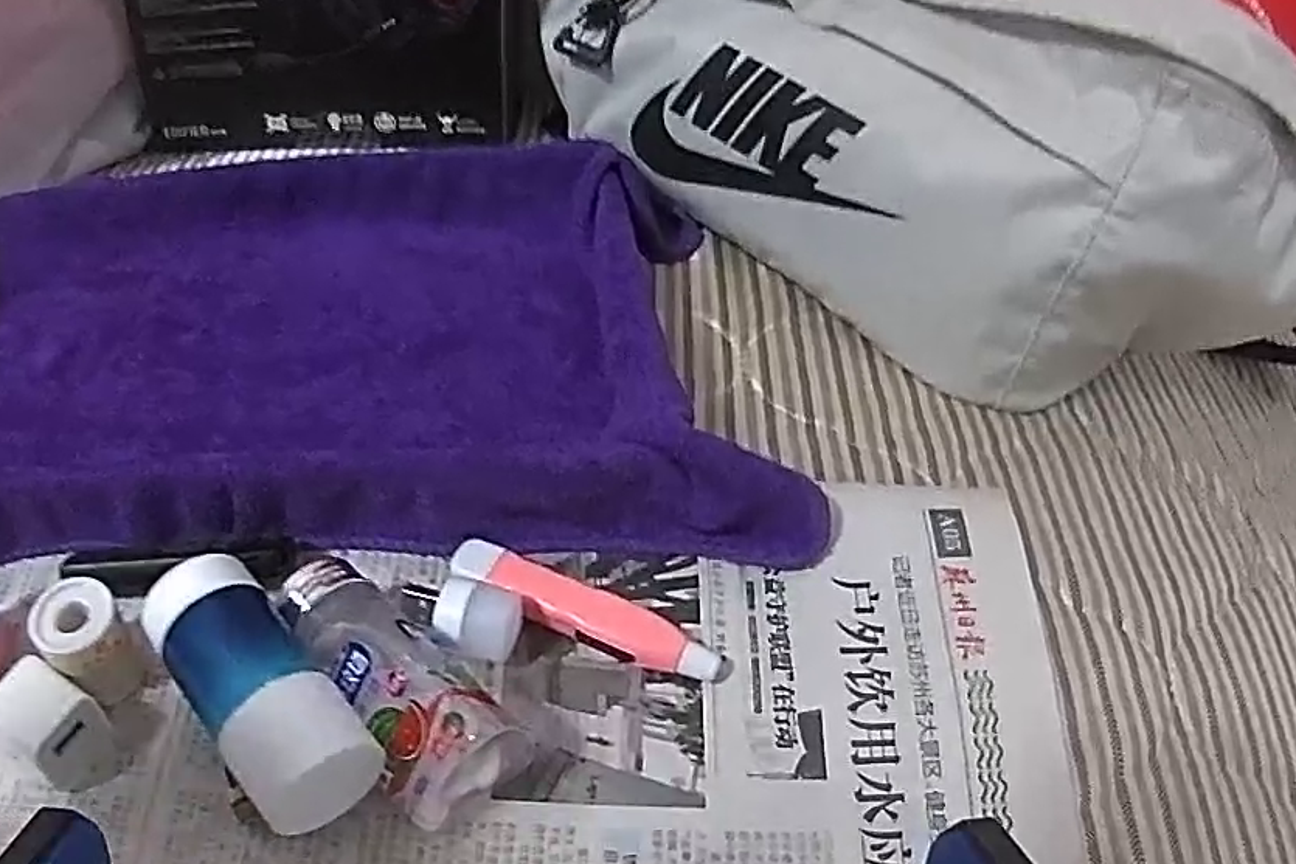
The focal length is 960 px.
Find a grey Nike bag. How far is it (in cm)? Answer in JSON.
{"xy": [925, 82], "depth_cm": 30.6}
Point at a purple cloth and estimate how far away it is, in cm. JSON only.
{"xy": [416, 348], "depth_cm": 37.7}
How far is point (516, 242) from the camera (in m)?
0.42
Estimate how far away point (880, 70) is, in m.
0.32
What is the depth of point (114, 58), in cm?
45.9
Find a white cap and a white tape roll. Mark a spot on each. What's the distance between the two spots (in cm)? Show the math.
White cap: at (295, 748), depth: about 22.5 cm
White tape roll: at (79, 628), depth: about 27.5 cm
Gap in the image plane: about 8.6 cm
Depth gap = 27.5 - 22.5 = 5.0 cm
Total distance = sqrt(gap in the image plane^2 + depth gap^2) = sqrt(8.6^2 + 5.0^2) = 9.9 cm
